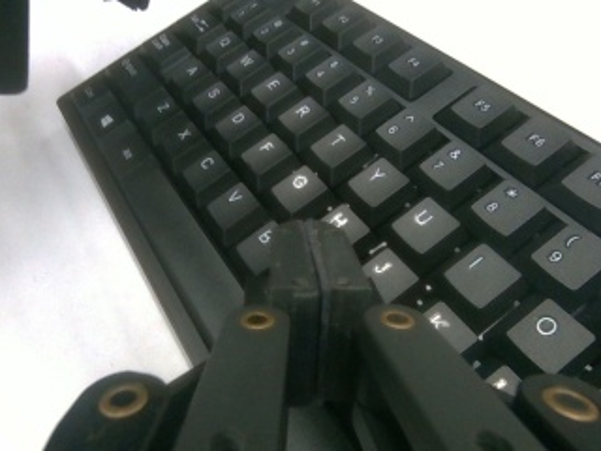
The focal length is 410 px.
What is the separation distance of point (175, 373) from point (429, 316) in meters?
0.08

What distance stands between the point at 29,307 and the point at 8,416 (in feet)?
0.12

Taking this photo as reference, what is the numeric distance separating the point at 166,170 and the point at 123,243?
0.03 metres

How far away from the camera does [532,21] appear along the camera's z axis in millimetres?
178

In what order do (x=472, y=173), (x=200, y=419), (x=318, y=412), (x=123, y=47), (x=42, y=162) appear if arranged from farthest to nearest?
(x=123, y=47), (x=42, y=162), (x=472, y=173), (x=318, y=412), (x=200, y=419)

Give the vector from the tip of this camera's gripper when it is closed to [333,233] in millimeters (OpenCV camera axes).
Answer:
(7, -5, -20)

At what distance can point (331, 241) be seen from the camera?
89mm

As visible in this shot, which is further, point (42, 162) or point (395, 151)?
point (42, 162)

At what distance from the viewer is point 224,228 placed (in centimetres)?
12.5

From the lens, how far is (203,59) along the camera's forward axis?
17.1 centimetres

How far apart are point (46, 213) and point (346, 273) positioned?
0.480 ft

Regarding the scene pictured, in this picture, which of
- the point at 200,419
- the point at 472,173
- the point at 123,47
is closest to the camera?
the point at 200,419

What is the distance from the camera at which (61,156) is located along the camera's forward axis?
180 millimetres

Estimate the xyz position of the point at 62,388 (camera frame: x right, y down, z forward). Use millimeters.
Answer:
(-78, 53, 127)

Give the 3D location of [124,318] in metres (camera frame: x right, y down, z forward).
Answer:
(-0.061, 0.032, 0.136)

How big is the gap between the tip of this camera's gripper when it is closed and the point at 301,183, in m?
0.03

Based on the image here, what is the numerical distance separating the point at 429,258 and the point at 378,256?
1.3 cm

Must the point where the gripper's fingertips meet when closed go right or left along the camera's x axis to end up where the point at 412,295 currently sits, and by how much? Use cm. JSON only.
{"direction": "right", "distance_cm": 2.8}

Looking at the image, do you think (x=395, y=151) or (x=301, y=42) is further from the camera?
(x=301, y=42)

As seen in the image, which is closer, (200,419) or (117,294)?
(200,419)

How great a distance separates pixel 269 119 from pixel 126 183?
5.7 cm

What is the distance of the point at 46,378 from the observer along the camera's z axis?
13.0 centimetres

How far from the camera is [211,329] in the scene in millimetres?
102

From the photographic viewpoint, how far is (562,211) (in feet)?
0.37

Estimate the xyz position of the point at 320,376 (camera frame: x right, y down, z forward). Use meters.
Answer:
(0.004, 0.028, 0.076)

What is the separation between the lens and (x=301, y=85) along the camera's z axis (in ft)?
0.50

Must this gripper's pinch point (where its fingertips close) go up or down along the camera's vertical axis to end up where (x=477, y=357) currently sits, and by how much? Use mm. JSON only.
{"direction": "down", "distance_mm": 24}
